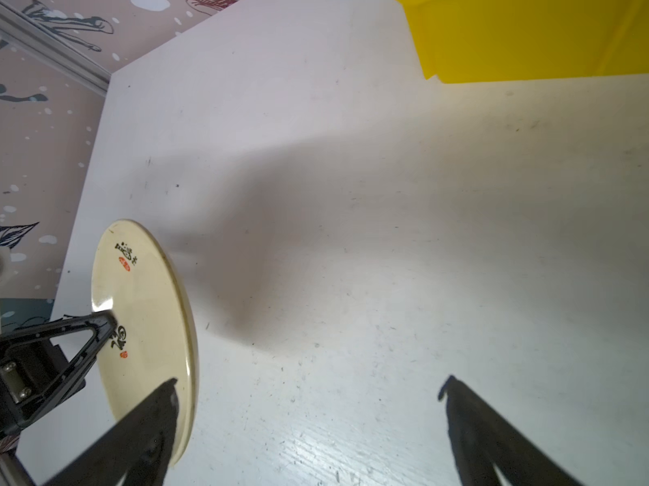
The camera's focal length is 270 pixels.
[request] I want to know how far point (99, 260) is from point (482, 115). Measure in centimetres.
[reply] 31.3 cm.
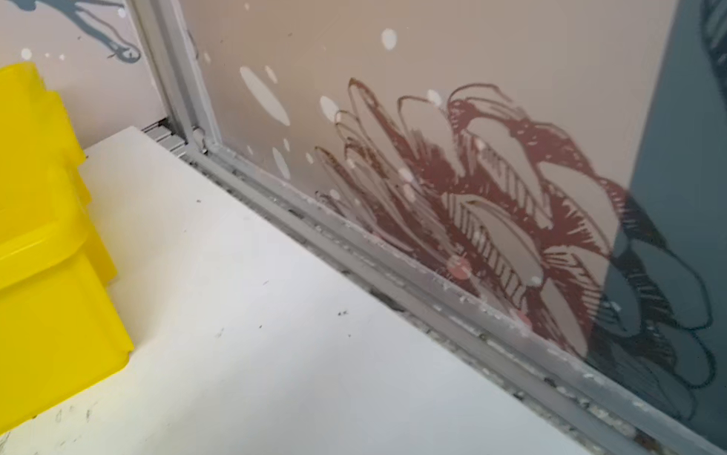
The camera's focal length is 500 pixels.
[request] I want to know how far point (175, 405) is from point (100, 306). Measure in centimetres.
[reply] 6.1 cm.
